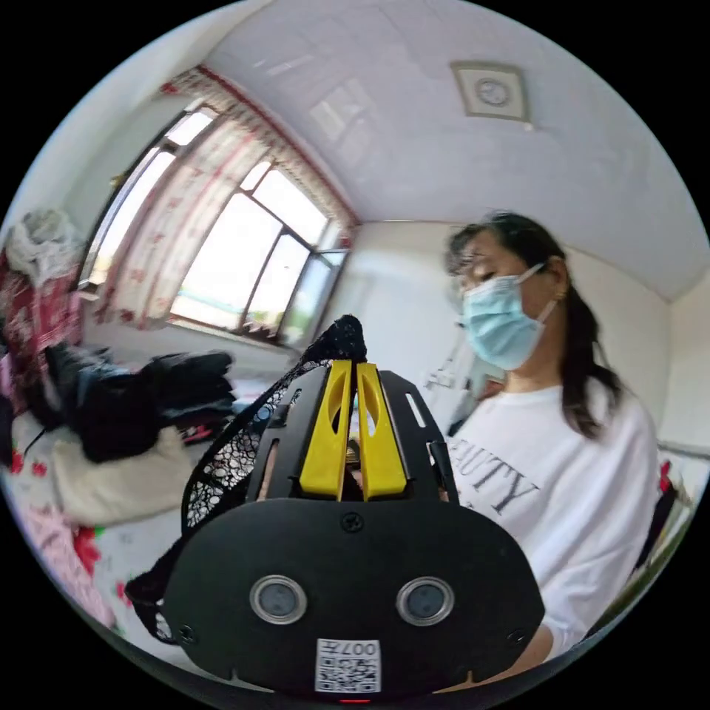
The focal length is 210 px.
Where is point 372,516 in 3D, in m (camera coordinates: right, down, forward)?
(0.004, 0.042, 0.047)

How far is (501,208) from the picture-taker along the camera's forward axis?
1426 mm

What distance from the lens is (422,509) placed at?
0.157 ft

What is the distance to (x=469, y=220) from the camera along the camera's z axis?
6.003 feet

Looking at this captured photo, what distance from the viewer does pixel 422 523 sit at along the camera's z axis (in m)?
0.045

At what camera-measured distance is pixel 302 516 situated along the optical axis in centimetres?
4.6

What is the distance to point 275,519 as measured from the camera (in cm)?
4.5

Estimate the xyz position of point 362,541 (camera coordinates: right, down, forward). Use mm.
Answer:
(2, 46, 41)

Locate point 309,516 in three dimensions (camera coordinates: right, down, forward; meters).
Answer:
(-0.013, 0.042, 0.046)

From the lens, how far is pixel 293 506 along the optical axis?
4.8 cm

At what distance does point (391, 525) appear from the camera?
4.5cm

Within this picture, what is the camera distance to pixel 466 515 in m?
0.045
